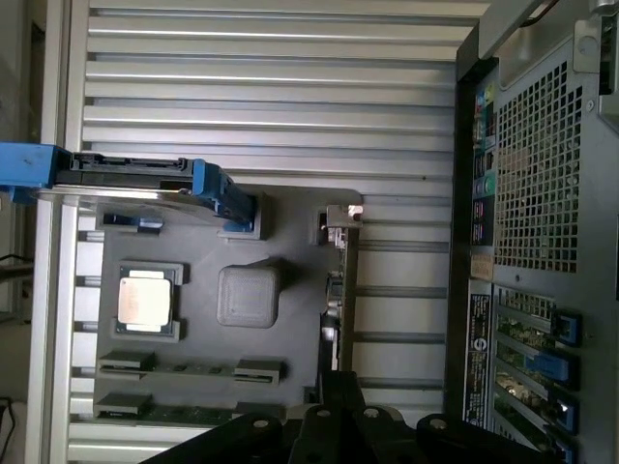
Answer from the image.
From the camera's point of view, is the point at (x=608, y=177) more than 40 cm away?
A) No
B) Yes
A
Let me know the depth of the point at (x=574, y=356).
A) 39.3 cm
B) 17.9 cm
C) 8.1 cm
B
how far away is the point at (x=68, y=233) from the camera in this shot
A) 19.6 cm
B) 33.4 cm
B
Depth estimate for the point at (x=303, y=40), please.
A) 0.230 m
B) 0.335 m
B
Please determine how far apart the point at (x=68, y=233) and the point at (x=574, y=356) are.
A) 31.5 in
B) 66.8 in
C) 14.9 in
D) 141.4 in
C
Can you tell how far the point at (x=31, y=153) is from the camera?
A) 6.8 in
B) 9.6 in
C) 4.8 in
A
